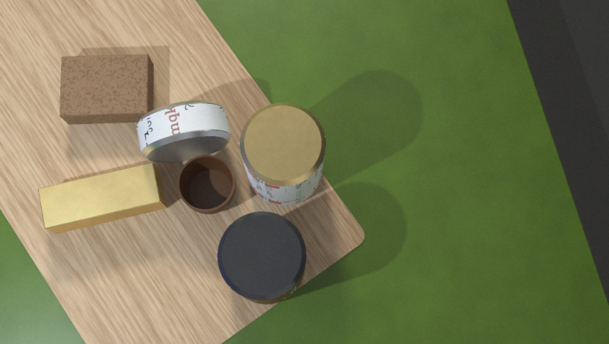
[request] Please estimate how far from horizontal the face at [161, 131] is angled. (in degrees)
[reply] 23 deg
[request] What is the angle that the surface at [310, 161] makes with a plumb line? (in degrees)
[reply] 89 deg
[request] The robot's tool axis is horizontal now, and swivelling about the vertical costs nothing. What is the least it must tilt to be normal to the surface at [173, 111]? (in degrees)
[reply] 87 deg
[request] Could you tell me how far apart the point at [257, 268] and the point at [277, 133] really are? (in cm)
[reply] 12 centimeters
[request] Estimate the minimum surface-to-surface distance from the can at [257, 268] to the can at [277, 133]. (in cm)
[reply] 2 centimeters
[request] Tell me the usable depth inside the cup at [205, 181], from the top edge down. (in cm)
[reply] 4 centimeters
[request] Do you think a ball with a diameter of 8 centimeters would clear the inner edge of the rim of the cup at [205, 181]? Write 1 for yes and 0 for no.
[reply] 0
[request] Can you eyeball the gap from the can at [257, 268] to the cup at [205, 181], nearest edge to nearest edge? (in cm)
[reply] 3 centimeters
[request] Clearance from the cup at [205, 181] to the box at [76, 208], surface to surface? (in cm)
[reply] 2 centimeters
